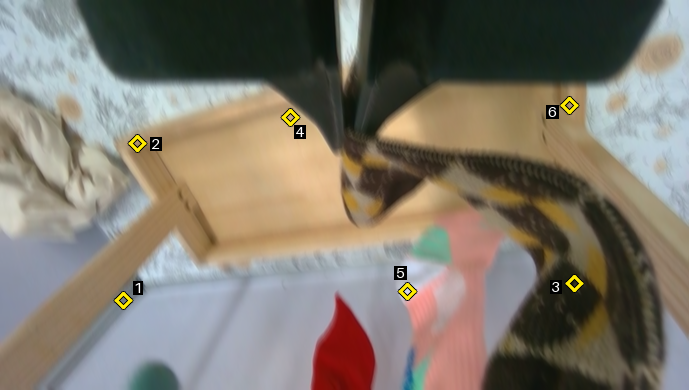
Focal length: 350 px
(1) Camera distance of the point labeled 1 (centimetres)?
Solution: About 73.3cm
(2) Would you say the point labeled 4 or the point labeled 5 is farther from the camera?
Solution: The point labeled 4
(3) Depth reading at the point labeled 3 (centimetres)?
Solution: About 8.2cm
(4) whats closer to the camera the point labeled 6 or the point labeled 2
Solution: The point labeled 6
